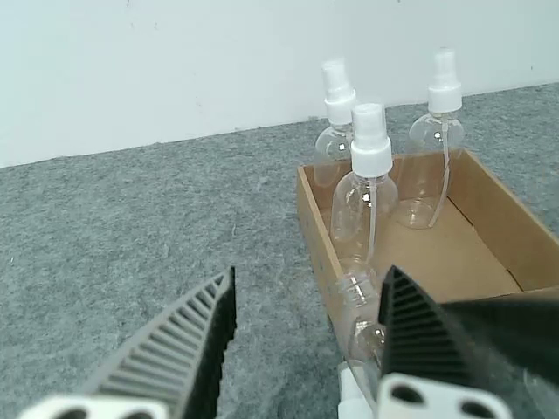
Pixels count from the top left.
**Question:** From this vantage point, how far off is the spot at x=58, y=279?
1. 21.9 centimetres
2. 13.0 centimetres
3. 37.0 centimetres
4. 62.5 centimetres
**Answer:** 3.

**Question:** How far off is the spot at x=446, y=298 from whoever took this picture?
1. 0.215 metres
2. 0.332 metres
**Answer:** 2.

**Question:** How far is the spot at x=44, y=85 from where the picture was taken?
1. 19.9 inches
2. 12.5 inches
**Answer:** 1.

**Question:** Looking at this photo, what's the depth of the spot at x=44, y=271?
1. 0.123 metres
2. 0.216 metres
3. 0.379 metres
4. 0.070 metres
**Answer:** 3.

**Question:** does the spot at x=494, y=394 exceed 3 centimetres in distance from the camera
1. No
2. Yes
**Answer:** 2.

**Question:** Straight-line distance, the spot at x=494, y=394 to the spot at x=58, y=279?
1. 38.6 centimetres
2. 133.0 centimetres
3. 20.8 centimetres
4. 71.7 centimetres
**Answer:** 1.

